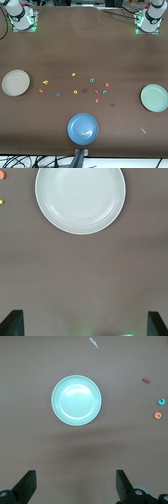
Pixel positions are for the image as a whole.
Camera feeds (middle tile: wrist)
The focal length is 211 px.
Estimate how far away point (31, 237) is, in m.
0.529
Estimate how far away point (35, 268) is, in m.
0.563
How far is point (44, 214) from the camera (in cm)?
48.0
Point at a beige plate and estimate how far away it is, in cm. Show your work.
Location: (81, 189)
Endpoints: (35, 189), (125, 189)
Size in pixels = 125 − 35 = 90 px
Actual size ≈ 19.9 cm
Distance from the camera = focal length × actual size / size in pixels = 211 × 19.9 / 90 = 46.7 cm
